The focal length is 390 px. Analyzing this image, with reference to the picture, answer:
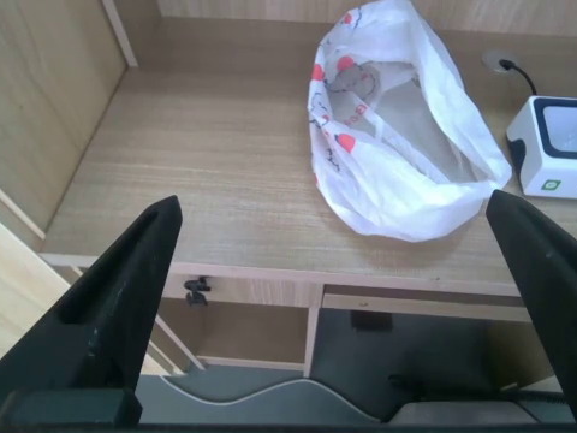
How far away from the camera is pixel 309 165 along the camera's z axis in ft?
1.66

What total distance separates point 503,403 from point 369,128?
86.6 centimetres

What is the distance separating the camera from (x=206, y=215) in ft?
1.51

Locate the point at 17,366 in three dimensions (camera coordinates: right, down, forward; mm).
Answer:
(-50, 27, 72)

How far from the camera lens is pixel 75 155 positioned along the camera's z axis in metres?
0.50

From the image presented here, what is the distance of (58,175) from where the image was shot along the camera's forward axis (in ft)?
1.52

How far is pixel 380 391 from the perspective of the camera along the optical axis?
1.01m

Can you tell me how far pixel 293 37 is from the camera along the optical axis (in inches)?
26.01

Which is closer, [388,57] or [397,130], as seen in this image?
[397,130]

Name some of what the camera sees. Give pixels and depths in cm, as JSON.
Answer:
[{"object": "white scanner", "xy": [566, 144], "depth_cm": 45.1}, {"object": "white plastic shopping bag", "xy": [398, 132], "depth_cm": 52.8}]

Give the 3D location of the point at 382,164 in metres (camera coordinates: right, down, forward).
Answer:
(0.096, -0.052, 0.397)

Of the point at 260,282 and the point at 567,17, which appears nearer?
the point at 260,282

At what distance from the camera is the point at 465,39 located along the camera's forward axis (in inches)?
25.99

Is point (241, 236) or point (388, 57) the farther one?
point (388, 57)

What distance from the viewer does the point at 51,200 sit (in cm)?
45.4

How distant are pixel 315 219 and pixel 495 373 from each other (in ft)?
2.83

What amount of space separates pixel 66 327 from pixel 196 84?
56.1cm

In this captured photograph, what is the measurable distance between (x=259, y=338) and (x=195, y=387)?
9.12 inches
